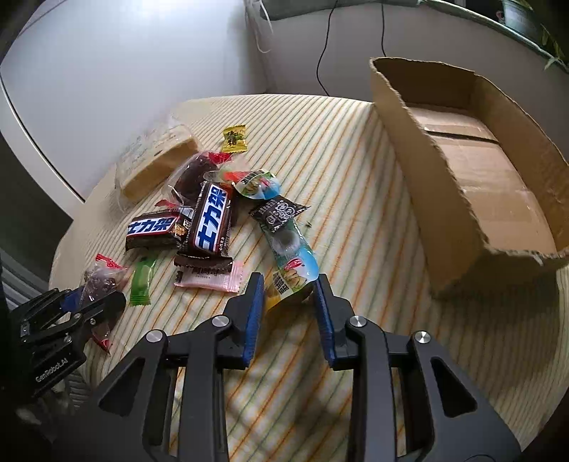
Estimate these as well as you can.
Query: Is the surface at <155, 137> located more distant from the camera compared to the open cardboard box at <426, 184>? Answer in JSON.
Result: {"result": true}
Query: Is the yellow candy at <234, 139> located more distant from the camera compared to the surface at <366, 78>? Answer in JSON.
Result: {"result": false}
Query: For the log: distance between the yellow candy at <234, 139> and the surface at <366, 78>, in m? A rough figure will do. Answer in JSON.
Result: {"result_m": 0.44}
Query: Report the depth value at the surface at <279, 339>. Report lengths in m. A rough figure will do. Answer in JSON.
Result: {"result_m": 0.11}
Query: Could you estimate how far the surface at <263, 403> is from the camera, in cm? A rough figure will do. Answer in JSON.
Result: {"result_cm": 9}
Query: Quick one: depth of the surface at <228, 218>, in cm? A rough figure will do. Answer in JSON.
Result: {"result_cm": 15}
